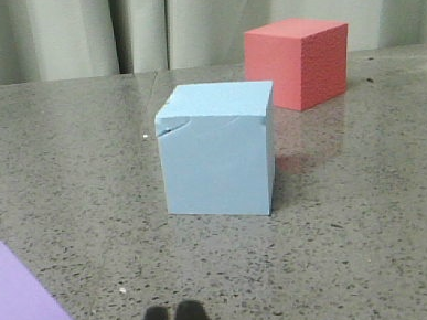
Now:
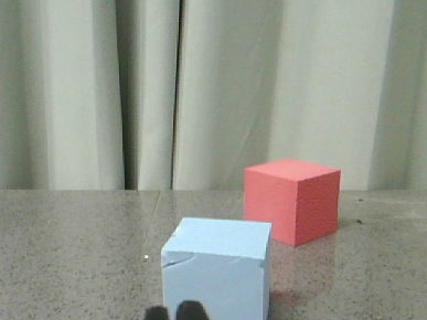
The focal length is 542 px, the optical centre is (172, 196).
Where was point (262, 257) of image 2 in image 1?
[262, 114]
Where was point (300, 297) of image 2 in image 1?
[308, 159]
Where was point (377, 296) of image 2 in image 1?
[390, 150]
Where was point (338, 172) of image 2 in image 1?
[345, 26]
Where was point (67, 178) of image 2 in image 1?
[58, 68]
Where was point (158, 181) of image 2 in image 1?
[154, 62]
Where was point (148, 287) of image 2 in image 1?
[149, 165]
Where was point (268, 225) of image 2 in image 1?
[269, 83]
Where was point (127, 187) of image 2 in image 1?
[122, 72]
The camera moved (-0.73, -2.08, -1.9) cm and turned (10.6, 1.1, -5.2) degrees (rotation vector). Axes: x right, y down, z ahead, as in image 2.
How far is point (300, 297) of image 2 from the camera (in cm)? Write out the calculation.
Same point in image 1: (308, 159)
Lens distortion: small
With the camera's turn undone = (308, 159) rotated by (-10.6, -1.1, 5.2) degrees = (296, 272)
Parallax in y = 272 - 297 = -25 px
Pixels from centre = 272 - 196 = 76 px
Depth = (focal length * move down - pixels from centre * move ahead) / parallax = (542 * (-2.08) - 76 * (-1.9)) / (-25) = (-1127.36 - (-144.4)) / (-25) = -982.96 / (-25) = 39.3 cm
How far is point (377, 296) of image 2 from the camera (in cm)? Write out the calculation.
Same point in image 1: (390, 150)
Lens distortion: small
With the camera's turn undone = (390, 150) rotated by (-10.6, -1.1, 5.2) degrees = (378, 270)
Parallax in y = 270 - 296 = -26 px
Pixels from centre = 270 - 196 = 74 px
Depth = (focal length * move down - pixels from centre * move ahead) / parallax = (542 * (-2.08) - 74 * (-1.9)) / (-26) = (-1127.36 - (-140.6)) / (-26) = -986.76 / (-26) = 38.0 cm
